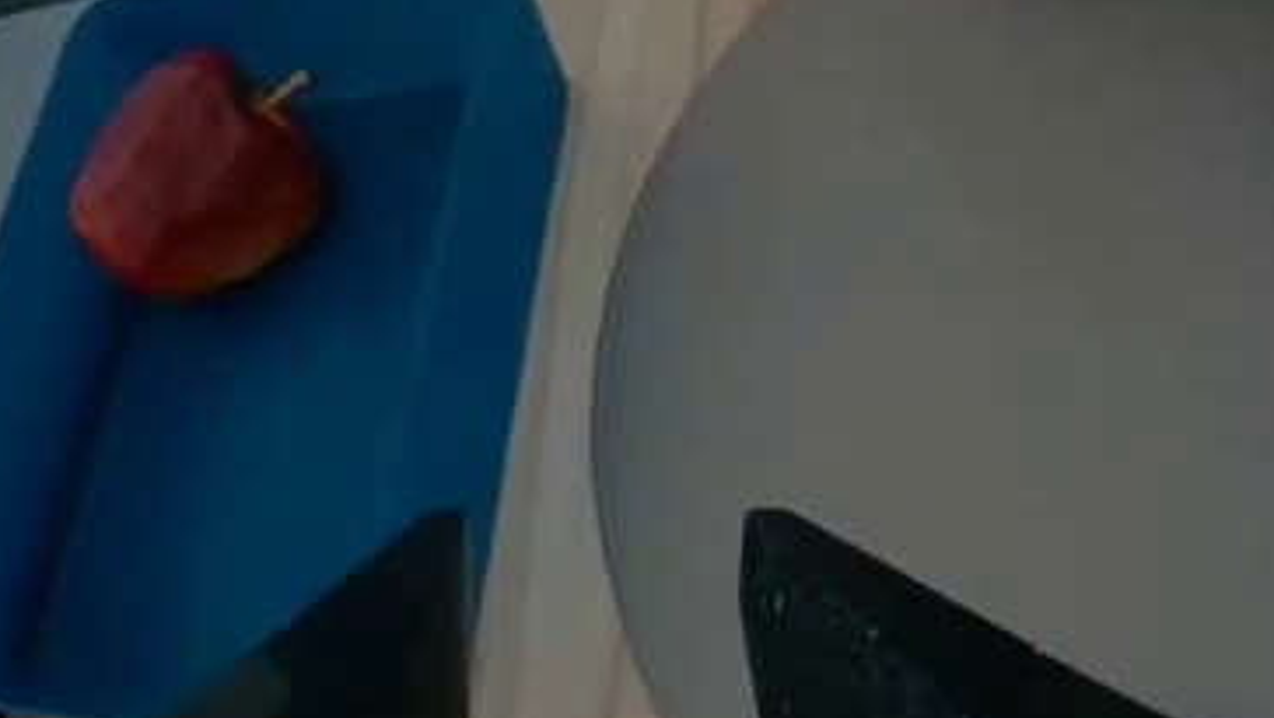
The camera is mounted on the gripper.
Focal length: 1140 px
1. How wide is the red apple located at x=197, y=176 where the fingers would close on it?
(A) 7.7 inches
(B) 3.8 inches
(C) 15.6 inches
B
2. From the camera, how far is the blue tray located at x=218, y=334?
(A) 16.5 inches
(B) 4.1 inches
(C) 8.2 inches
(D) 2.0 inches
A
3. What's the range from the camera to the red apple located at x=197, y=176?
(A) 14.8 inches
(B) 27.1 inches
A
